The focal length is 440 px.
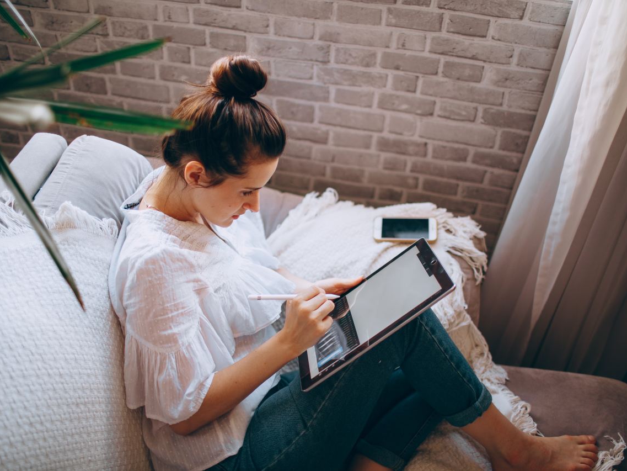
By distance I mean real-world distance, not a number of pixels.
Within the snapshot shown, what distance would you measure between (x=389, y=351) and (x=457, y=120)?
1.04 meters

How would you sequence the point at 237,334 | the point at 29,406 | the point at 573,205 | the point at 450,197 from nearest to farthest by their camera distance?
1. the point at 29,406
2. the point at 237,334
3. the point at 573,205
4. the point at 450,197

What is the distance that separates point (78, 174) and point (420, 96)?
1157 millimetres

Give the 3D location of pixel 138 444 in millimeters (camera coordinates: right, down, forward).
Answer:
(-342, 408, 856)

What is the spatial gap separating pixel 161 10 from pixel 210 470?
4.77 ft

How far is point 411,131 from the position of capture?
168cm

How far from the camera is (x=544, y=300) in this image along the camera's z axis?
139cm

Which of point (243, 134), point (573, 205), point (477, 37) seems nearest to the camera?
point (243, 134)

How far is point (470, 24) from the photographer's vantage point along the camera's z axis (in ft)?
4.73

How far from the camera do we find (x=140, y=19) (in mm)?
1550

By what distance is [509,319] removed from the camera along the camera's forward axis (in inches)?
61.2

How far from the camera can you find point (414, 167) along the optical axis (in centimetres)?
176

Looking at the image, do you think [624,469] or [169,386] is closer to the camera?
[169,386]

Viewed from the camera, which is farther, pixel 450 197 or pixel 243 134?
pixel 450 197

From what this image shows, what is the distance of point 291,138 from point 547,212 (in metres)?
0.97

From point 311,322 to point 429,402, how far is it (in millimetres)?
364

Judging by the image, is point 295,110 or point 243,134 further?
point 295,110

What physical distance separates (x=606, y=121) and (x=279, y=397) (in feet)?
3.44

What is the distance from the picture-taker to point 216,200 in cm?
92

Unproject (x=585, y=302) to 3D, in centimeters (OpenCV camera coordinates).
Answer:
(85, 21, 136)

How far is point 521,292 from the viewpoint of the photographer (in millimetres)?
1467

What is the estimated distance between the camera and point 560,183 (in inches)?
48.7

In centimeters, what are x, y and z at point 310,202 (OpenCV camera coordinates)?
(-1, -11, 151)
